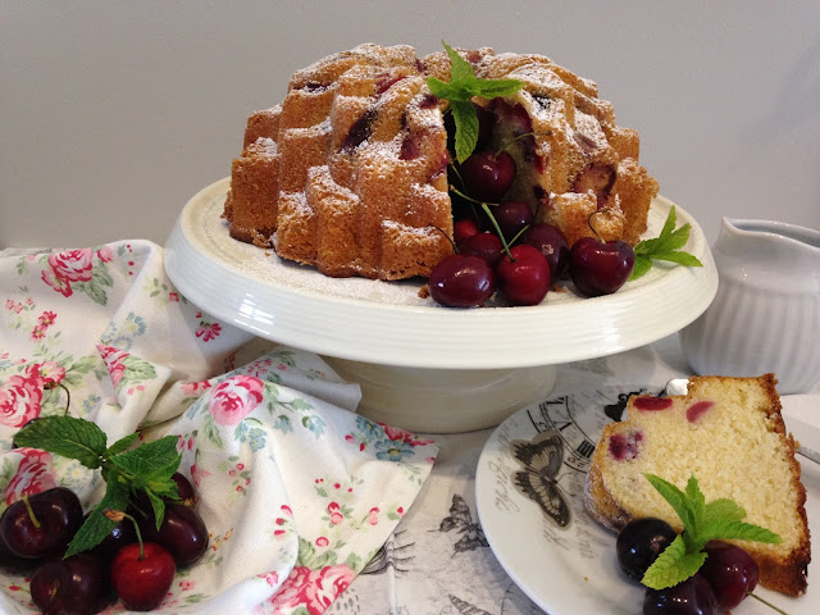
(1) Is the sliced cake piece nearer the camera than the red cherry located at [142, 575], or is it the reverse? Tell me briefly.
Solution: It looks like the red cherry is nearer.
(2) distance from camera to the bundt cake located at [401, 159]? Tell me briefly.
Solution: Roughly 44.4 cm from the viewpoint.
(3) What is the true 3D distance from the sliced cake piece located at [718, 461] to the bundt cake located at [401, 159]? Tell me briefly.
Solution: They're about 19.2 cm apart.
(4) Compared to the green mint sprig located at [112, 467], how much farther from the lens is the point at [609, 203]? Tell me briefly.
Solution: Roughly 10.0 cm.
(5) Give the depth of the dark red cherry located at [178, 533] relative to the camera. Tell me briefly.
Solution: 36.9 cm, roughly.
